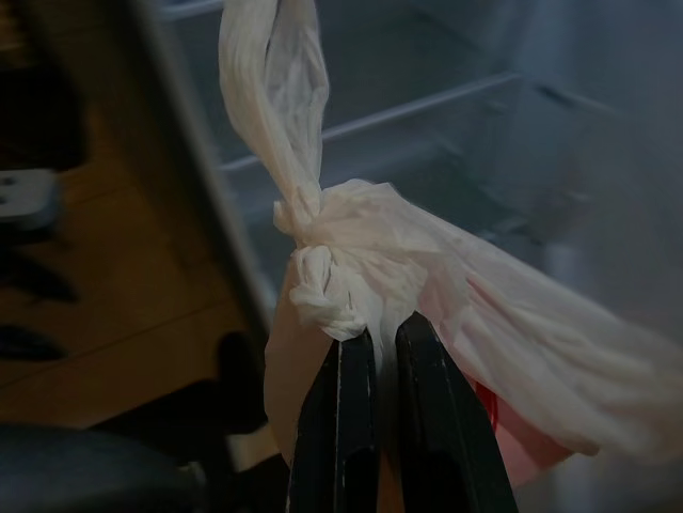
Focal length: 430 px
* **3D dist the spot at pixel [409, 294] to the bag @ [363, 257] (centimetres):** 1.5
* **3D dist the spot at pixel [318, 387] to the spot at pixel [478, 298] (centimetres):** 6.8
* **3D dist the spot at pixel [451, 277] to the spot at pixel [404, 285] (centimetres):** 1.8
